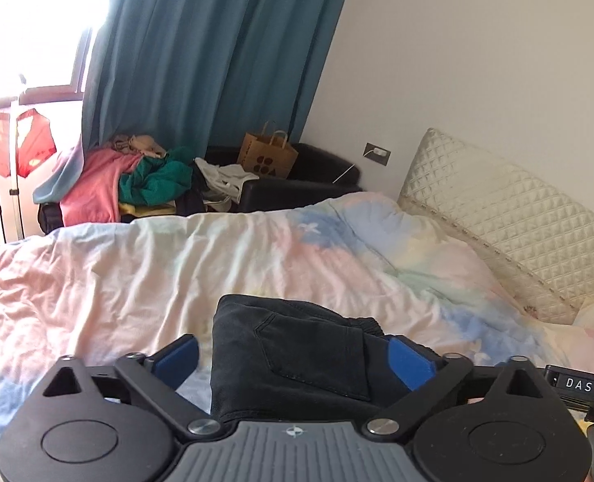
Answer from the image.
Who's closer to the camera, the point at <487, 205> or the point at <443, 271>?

the point at <443, 271>

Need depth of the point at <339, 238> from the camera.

0.913 meters

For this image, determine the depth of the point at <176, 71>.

1.239 meters

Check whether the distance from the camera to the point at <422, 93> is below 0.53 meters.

no

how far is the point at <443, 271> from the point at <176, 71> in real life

1.422 meters

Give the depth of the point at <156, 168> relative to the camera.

1.135 meters

